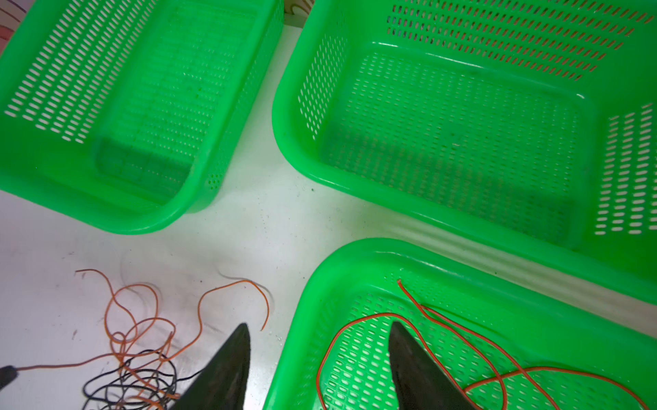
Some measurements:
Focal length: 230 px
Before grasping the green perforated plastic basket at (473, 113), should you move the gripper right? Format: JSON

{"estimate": true}

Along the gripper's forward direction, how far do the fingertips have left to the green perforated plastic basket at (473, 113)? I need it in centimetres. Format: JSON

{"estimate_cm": 24.5}

